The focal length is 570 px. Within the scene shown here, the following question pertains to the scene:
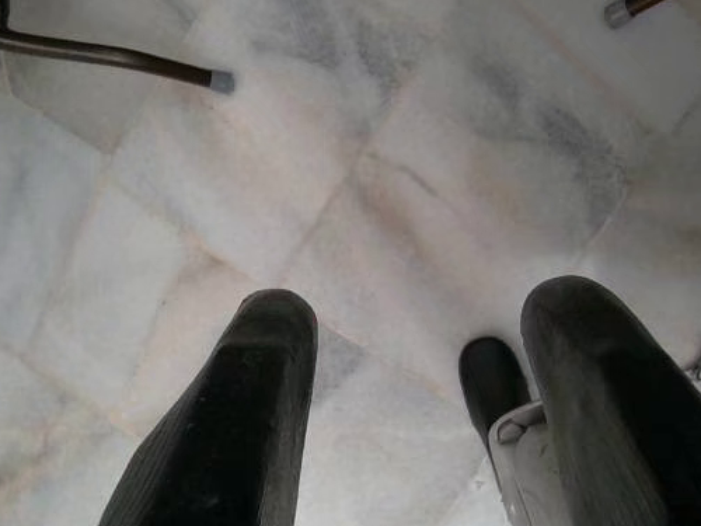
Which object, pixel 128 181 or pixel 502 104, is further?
pixel 128 181

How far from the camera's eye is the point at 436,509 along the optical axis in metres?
0.635

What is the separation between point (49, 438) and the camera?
0.738 meters

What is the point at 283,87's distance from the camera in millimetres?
699

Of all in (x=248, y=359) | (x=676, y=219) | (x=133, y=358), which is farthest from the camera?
(x=133, y=358)

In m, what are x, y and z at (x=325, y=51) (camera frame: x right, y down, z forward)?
(-0.028, -0.251, 0.692)

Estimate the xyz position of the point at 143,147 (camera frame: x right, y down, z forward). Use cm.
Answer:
(-25.6, -14.2, 73.1)

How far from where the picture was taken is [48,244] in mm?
752

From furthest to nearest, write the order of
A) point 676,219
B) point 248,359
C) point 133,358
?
point 133,358, point 676,219, point 248,359

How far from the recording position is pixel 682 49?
24.13 inches

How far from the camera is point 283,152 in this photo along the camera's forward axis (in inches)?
27.31

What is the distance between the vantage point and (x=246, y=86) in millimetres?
709

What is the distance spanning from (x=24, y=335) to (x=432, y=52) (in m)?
0.621

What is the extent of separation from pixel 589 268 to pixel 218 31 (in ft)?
1.726

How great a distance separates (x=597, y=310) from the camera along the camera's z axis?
85 millimetres

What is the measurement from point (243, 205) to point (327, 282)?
0.140 metres

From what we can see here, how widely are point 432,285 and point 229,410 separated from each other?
0.595 metres

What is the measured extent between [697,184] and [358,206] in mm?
376

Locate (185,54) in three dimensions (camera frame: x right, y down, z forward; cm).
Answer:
(-20.2, -25.8, 72.8)

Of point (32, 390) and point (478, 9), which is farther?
point (32, 390)

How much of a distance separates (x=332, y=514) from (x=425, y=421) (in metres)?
0.156

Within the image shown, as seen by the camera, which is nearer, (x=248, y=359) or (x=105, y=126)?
(x=248, y=359)

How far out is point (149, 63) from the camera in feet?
2.126
